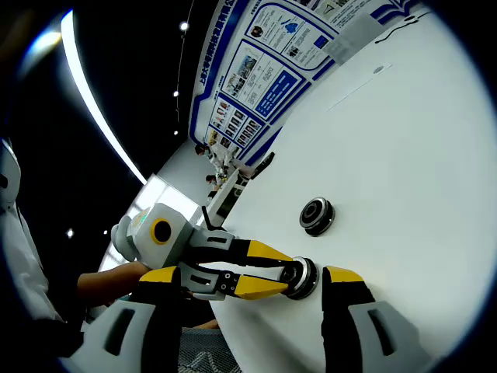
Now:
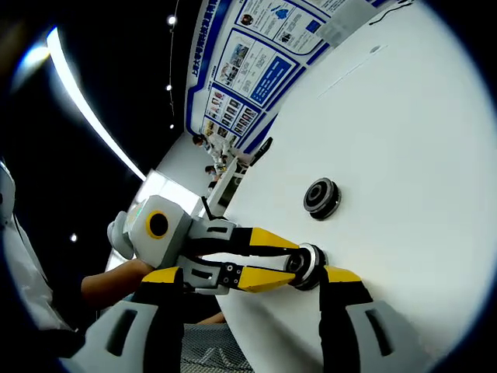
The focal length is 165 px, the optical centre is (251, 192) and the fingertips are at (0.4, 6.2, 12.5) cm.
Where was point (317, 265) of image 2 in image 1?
[308, 277]
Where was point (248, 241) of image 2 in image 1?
[245, 252]
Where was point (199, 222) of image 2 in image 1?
[199, 231]
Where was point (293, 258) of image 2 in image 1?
[287, 269]
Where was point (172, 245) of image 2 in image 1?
[174, 251]
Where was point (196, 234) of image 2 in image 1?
[197, 242]
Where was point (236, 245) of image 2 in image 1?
[234, 255]
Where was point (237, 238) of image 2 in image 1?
[235, 248]
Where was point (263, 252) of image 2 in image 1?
[259, 263]
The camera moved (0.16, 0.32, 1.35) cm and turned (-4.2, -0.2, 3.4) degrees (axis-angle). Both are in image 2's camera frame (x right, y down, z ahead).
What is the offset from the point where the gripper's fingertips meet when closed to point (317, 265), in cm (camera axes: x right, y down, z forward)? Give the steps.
Match in image 1: (308, 277)
Lens distortion: too large to triangulate
Estimated depth ≈ 11.6 cm
Right of the camera ≈ 5.3 cm
Down from the camera ≈ 5.9 cm
Offset = (right, down, depth) − fingertips = (5.3, 5.9, 11.6) − (0.4, 6.2, 12.5) = (4.9, -0.3, -0.9) cm
If I closed now, would that point be between the fingertips? maybe
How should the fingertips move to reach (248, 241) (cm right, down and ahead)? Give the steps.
Match in image 1: (245, 252)
Lens distortion: small
With the camera's turn undone = (245, 252) rotated by (4.2, 0.2, -3.4) degrees = (249, 239)
Parallax in y = 239 − 241 = -2 px, too small to triangulate
Estimated depth ≈ 15.2 cm
Right of the camera = (x − centre x) × depth ÷ focal length = (248 − 251) × 15.2 ÷ 165 = -0.3 cm
Down from the camera = (y − centre y) × depth ÷ focal length = (241 − 192) × 15.2 ÷ 165 = 4.5 cm
Offset = (right, down, depth) − fingertips = (-0.3, 4.5, 15.2) − (0.4, 6.2, 12.5) = (-0.7, -1.7, 2.7) cm
If I closed now, would that point be between the fingertips? no
